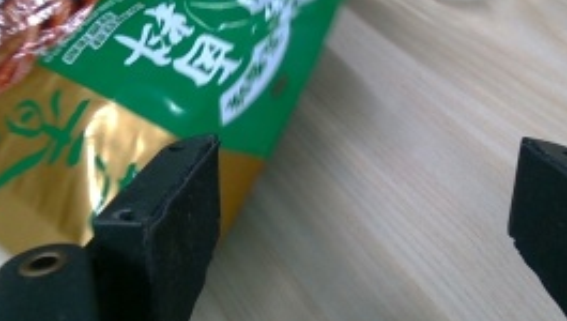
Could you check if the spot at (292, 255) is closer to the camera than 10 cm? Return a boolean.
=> False
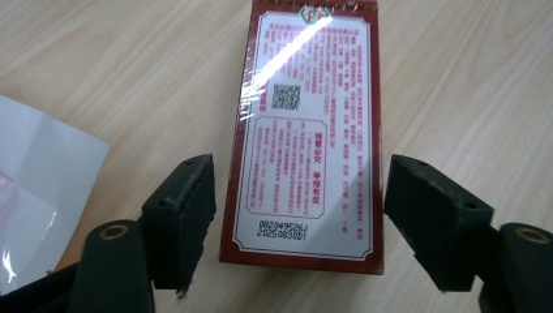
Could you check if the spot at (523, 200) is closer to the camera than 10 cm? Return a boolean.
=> False
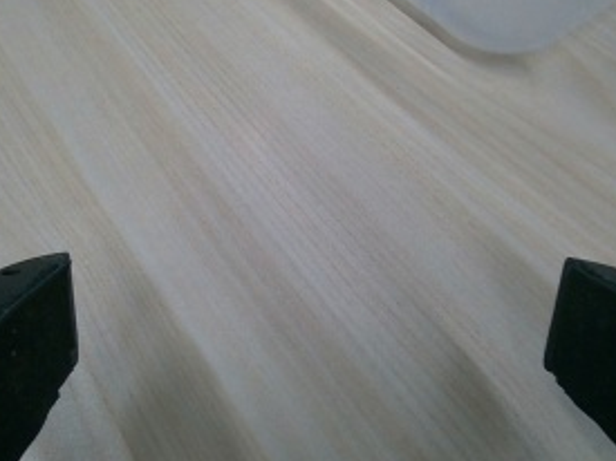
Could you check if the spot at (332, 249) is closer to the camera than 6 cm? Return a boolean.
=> False
